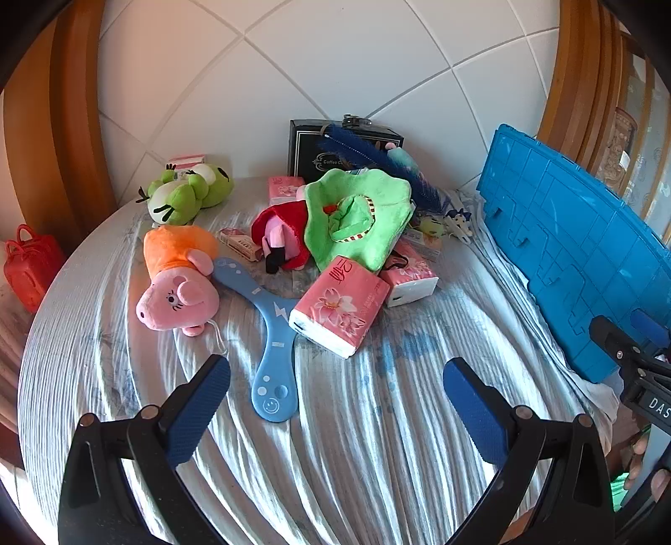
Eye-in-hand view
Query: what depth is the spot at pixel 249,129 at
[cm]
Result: 57.0
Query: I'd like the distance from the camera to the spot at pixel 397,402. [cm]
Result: 27.6
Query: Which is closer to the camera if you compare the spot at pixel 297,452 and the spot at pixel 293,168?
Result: spot at pixel 297,452
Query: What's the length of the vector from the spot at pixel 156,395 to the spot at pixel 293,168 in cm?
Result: 54.0
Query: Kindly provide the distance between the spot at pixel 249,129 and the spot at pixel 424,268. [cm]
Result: 56.5
